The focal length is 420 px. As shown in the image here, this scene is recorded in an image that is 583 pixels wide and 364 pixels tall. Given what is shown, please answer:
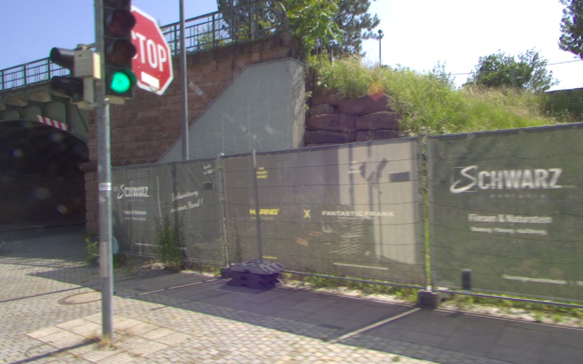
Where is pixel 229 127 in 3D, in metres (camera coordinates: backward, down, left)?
(-12.38, -1.51, 1.80)

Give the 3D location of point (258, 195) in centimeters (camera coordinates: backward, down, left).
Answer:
(-636, 20, 50)

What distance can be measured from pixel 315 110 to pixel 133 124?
6670 mm

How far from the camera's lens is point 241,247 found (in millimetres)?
6846

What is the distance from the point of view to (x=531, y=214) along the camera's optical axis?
4.17m

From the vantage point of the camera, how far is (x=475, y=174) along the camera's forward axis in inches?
177

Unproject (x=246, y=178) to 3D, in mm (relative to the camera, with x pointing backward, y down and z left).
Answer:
(-6672, -46, 709)

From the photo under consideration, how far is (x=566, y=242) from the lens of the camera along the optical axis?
13.1 ft

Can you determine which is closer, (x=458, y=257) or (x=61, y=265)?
(x=458, y=257)

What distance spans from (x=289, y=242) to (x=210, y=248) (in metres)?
1.78

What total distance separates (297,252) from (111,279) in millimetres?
3526

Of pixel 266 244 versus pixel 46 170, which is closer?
pixel 266 244

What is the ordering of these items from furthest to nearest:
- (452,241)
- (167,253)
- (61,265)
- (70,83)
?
1. (61,265)
2. (167,253)
3. (452,241)
4. (70,83)

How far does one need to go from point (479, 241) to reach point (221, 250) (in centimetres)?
428

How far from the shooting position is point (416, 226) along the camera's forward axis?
16.3ft

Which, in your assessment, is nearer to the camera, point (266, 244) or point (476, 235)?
point (476, 235)

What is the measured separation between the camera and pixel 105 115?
4332 millimetres

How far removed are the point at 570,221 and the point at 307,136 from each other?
8.20 meters

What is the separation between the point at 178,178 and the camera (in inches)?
308

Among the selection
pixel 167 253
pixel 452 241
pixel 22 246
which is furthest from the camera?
pixel 22 246

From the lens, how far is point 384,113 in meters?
11.1

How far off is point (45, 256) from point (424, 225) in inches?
368

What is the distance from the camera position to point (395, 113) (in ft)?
36.4
